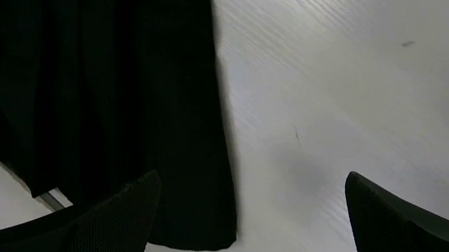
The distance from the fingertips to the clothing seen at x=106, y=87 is 18.8 centimeters.
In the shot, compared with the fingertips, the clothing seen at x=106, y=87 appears higher.
